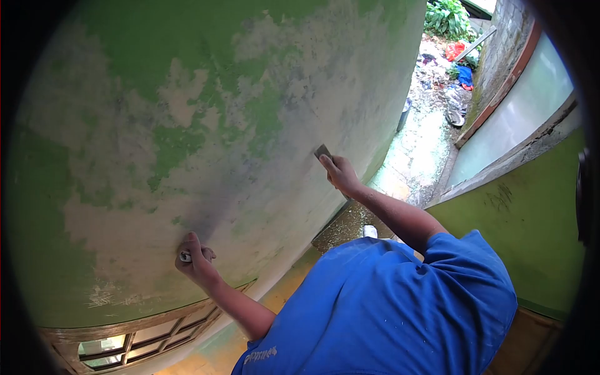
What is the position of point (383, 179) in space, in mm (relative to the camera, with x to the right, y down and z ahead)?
(823, -173, 1729)

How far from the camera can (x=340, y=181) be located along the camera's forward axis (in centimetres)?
45.2

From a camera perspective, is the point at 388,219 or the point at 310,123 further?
the point at 388,219

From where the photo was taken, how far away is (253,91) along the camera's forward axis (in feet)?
0.68

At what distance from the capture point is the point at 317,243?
4.688ft

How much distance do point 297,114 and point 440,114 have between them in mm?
2265

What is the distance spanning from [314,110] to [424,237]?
0.34m

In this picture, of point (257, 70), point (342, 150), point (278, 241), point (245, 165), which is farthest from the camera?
point (278, 241)

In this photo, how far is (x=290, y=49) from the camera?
194 mm

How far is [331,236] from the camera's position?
141.3 centimetres

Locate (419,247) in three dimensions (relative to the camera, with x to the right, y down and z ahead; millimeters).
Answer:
(265, 111, 349)

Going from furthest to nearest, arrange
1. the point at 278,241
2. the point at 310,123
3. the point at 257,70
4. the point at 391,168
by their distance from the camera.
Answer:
the point at 391,168 > the point at 278,241 > the point at 310,123 > the point at 257,70

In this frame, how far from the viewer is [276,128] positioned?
0.29 meters

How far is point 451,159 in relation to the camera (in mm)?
1520

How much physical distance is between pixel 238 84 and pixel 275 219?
430 millimetres

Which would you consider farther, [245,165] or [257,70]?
[245,165]

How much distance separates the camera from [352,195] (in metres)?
0.45

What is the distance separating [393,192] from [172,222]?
1792 mm

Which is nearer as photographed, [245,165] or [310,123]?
[245,165]

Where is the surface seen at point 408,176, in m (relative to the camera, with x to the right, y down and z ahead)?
(1.086, -0.204, 1.658)

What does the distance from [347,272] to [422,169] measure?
183.1 centimetres

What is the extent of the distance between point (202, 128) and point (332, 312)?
28.2cm

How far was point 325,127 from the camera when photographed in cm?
41.4
